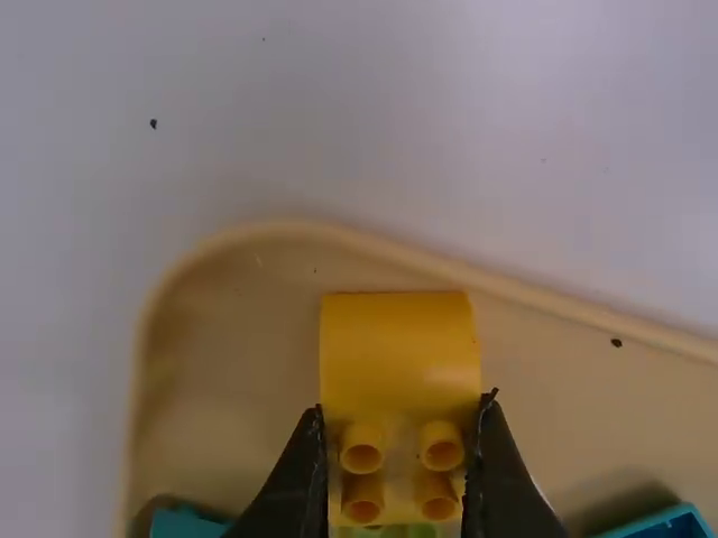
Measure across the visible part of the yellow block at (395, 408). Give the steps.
Actual size ≈ 2.8 cm
Edge pixels: (325, 411), (477, 405)
Apparent size = √((477 - 325)² + (411 - 405)²) = 152 px
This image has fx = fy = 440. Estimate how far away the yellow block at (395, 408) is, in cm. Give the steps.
Distance from the camera = focal length × actual size / apparent size = 440 × 2.8 / 152 = 8.1 cm
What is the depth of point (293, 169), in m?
0.089
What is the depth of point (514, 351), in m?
0.103
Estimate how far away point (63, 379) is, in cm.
11.4
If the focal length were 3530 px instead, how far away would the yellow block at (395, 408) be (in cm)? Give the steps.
Distance from the camera = focal length × actual size / apparent size = 3530 × 2.8 / 152 = 65.0 cm
